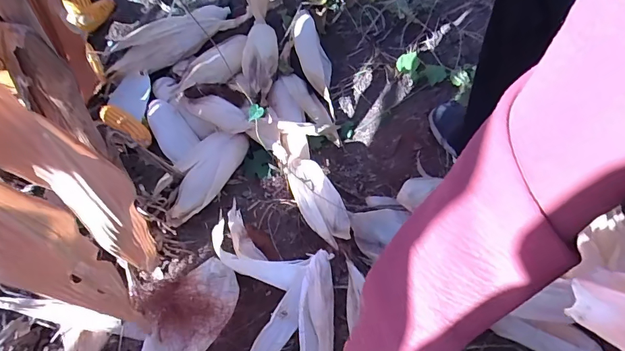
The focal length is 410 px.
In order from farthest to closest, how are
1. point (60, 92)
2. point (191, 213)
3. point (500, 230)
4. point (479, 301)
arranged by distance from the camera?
point (191, 213), point (60, 92), point (479, 301), point (500, 230)

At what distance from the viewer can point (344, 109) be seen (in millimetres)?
833

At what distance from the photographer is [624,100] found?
0.20 m

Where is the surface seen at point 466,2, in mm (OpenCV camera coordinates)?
(336, -379, 889)

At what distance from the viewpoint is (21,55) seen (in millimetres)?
353

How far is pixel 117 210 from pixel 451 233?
363 mm

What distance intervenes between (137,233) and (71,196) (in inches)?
4.39

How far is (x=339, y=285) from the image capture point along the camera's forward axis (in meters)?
0.61

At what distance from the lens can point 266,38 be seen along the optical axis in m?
0.81

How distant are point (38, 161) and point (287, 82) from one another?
1.678 feet

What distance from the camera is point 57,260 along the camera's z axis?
35.0 centimetres

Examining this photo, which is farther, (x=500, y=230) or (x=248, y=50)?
(x=248, y=50)

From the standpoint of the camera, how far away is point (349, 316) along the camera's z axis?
53.9 cm

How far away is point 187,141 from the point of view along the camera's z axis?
76.2cm

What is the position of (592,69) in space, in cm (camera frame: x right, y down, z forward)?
(14.7, -5.6, 21.4)

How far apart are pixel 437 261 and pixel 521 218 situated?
0.204 feet

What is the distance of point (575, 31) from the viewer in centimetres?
22.9

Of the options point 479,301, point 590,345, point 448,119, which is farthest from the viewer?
point 448,119

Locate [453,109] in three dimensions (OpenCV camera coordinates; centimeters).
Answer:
(26.1, -12.3, 75.4)

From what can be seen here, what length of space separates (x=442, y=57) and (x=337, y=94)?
8.97 inches

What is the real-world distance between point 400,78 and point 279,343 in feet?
1.79

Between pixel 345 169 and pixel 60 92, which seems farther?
pixel 345 169

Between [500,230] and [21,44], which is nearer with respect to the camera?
[500,230]
